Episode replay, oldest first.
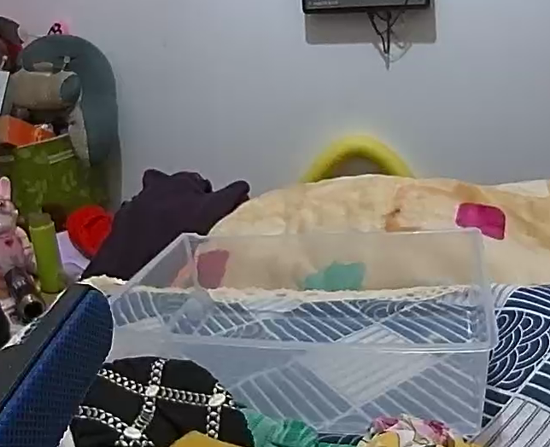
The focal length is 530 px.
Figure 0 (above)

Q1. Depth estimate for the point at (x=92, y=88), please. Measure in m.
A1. 1.79 meters

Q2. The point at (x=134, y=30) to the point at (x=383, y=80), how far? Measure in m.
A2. 0.92 meters

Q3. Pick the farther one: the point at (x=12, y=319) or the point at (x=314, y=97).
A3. the point at (x=314, y=97)

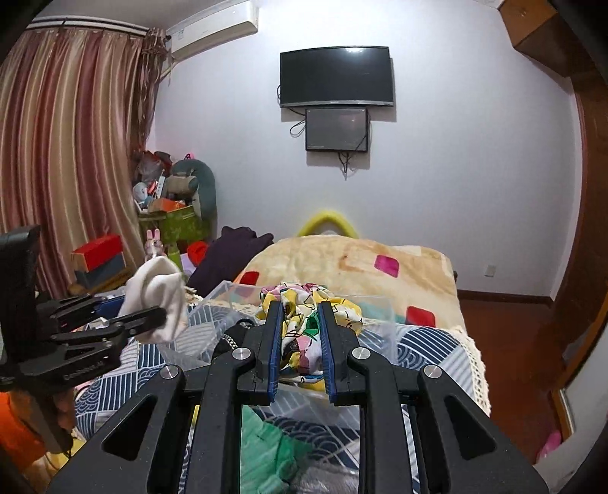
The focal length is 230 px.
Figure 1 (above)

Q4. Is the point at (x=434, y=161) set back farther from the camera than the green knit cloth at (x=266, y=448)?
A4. yes

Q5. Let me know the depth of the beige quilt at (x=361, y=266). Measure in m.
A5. 0.72 meters

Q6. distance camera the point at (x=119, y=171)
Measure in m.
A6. 1.35 meters

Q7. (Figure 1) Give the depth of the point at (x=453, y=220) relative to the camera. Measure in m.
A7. 1.31 meters

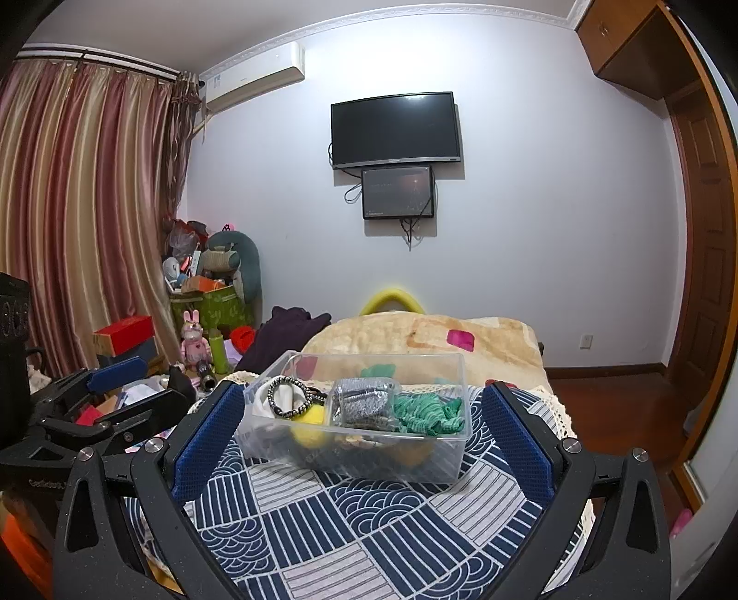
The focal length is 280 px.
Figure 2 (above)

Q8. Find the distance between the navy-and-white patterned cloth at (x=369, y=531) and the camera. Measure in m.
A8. 0.19 meters

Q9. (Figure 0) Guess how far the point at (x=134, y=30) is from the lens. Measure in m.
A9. 1.80 meters

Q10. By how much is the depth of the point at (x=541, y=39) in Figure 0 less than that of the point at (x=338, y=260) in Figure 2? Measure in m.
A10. 0.33 meters

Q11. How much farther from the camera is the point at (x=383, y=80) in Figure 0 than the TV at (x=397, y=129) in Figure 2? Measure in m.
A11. 0.24 meters

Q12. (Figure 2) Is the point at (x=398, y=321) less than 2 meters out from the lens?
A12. yes

